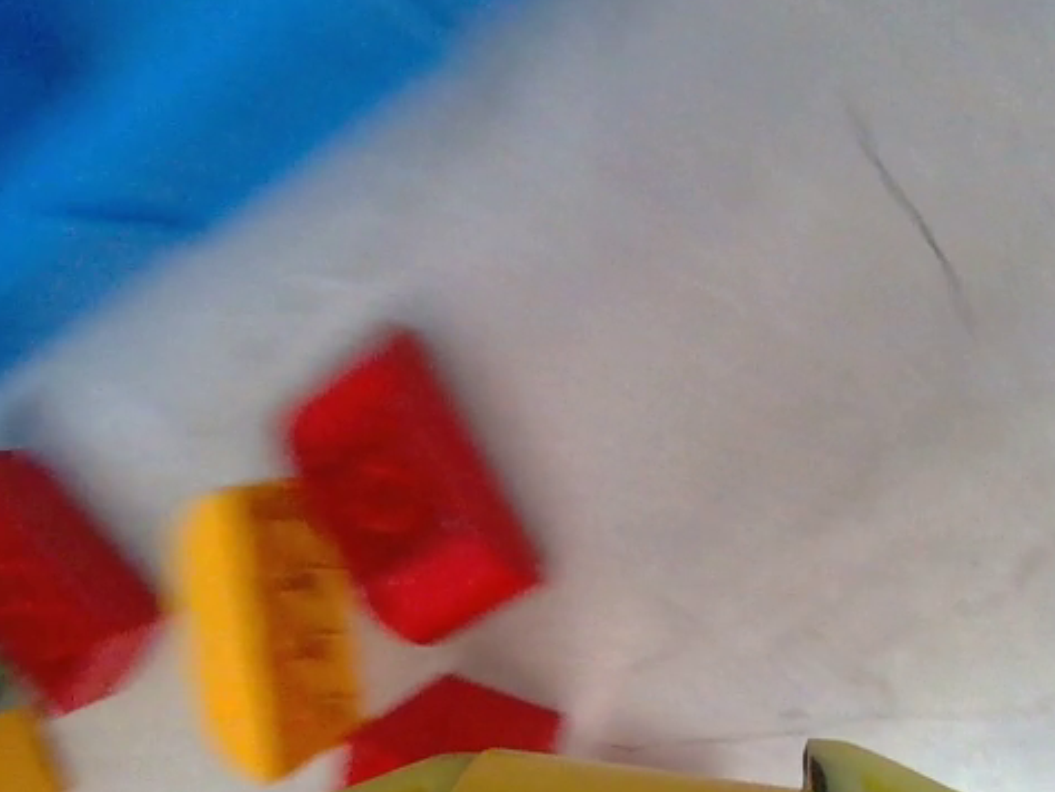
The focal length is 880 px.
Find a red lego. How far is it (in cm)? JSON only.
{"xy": [398, 485], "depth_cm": 17.5}
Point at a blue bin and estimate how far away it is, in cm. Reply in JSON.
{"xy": [117, 83], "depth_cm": 14.3}
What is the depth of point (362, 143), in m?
0.191
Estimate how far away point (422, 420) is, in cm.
17.6
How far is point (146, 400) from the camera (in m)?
0.222
